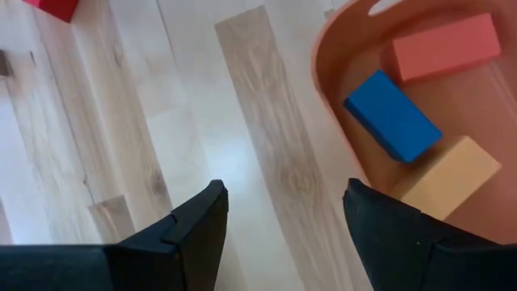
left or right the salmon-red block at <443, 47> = right
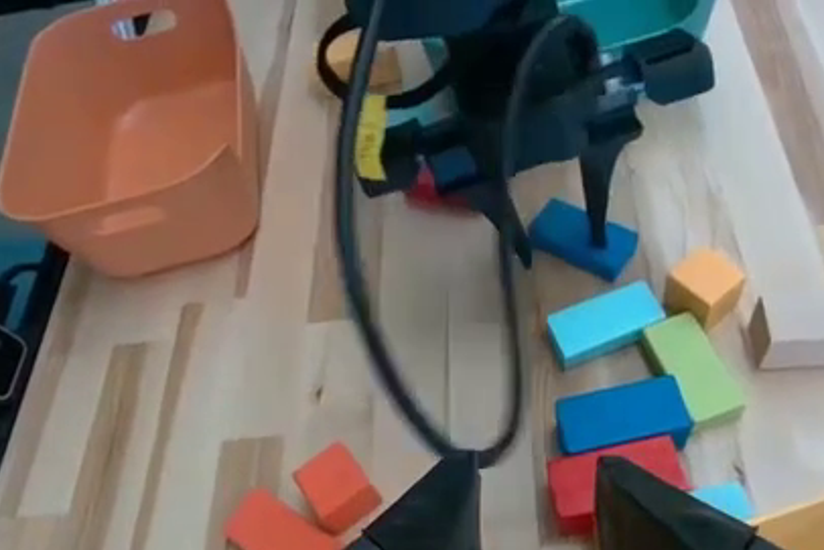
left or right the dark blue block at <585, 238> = right
